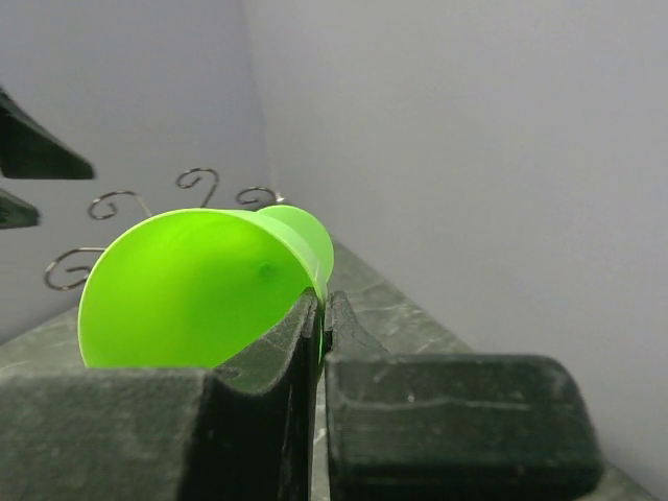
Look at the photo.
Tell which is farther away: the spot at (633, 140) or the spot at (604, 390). the spot at (604, 390)
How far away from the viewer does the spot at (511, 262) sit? around 55.8 cm
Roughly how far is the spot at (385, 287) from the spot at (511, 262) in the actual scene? around 30.8 cm
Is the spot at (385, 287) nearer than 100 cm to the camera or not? yep
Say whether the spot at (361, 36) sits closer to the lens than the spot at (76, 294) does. yep
